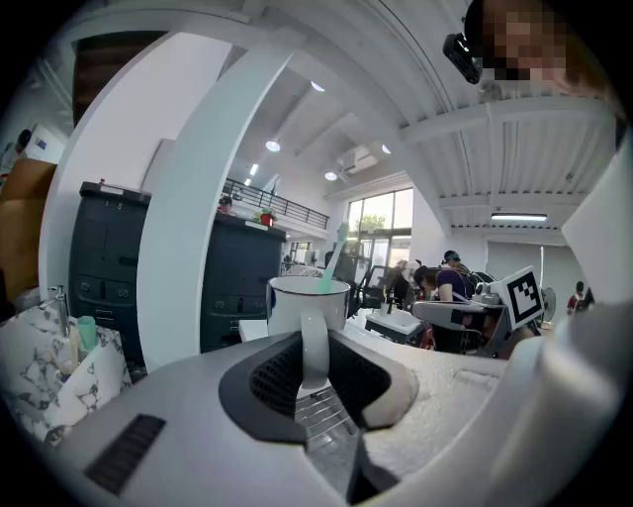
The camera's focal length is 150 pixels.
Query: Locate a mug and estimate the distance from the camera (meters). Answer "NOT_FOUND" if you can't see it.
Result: (307, 300), 0.11 metres
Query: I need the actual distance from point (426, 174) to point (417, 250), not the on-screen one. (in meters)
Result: About 3.17 metres
